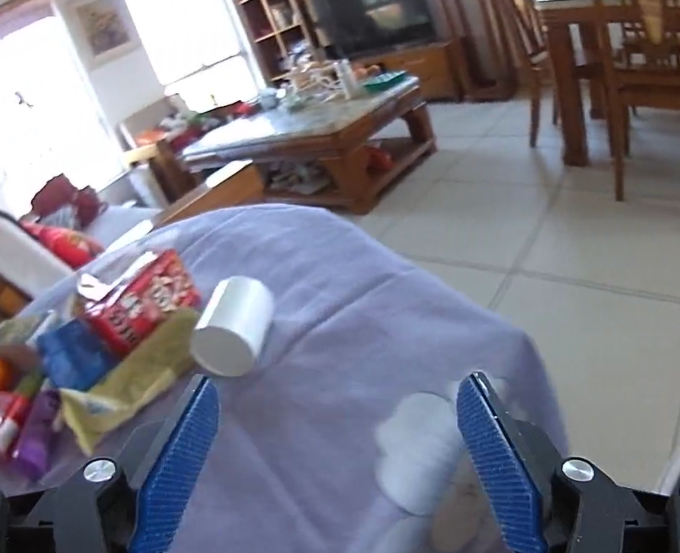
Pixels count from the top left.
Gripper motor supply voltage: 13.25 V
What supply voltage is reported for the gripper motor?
13.25 V

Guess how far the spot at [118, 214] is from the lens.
2.37 m.

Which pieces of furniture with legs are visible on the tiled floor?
A coffee table, a dining table and chairs

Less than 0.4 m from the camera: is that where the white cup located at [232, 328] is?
Yes.

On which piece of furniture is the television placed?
On a wooden cabinet

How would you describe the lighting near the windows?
The windows are overexposed by bright daylight.

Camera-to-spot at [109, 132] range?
3.28 m.

